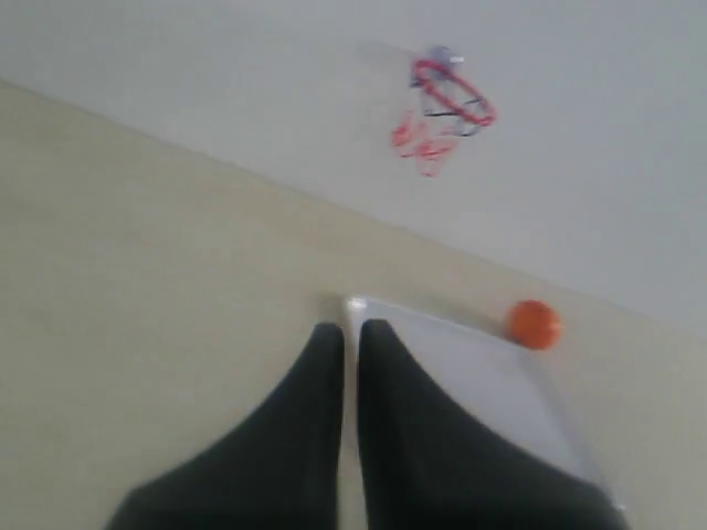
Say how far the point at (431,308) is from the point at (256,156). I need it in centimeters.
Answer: 28 centimeters
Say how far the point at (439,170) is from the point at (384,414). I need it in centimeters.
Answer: 66 centimeters
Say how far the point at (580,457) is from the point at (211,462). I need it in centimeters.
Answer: 57 centimeters
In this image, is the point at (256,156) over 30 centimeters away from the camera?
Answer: yep
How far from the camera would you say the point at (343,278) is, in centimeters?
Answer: 61 centimeters
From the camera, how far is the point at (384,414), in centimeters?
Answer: 8 centimeters
